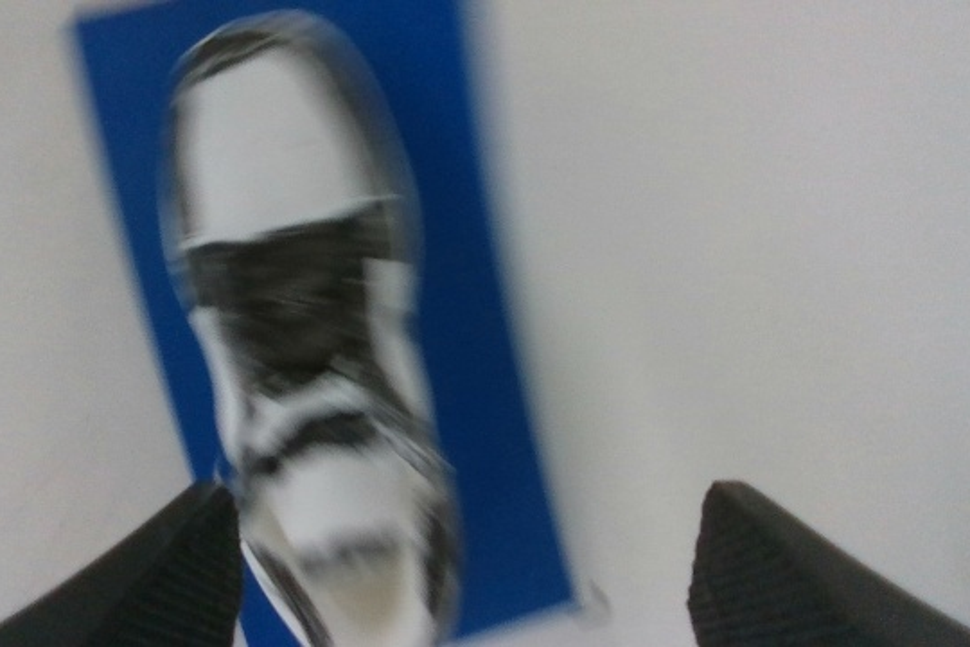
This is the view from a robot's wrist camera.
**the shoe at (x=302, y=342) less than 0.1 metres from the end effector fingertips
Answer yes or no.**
Yes

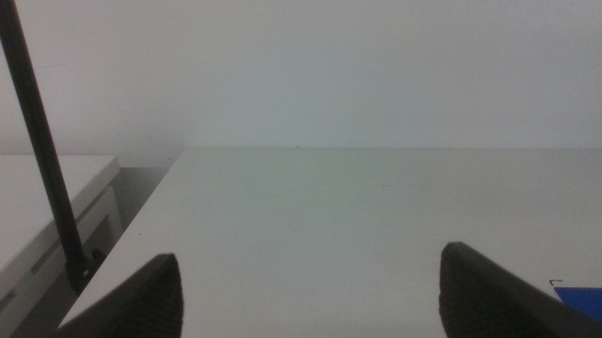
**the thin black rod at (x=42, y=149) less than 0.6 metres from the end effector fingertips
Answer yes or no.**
Yes

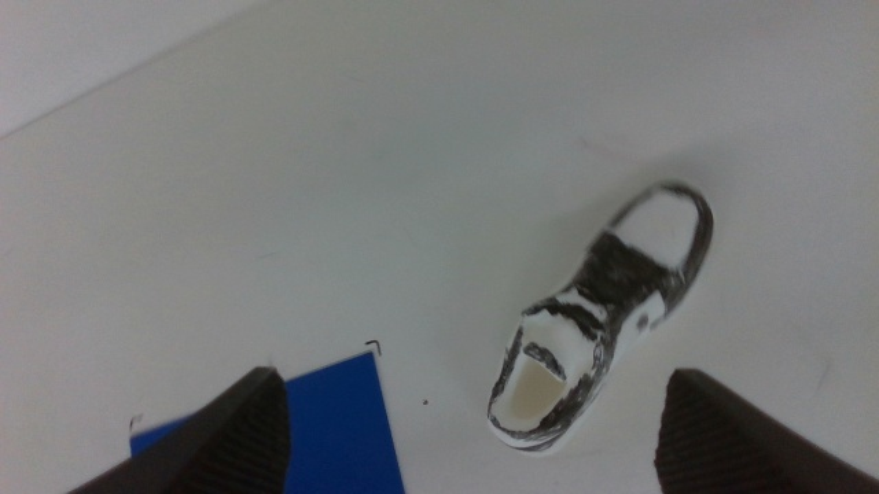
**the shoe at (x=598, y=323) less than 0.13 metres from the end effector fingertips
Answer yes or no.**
No

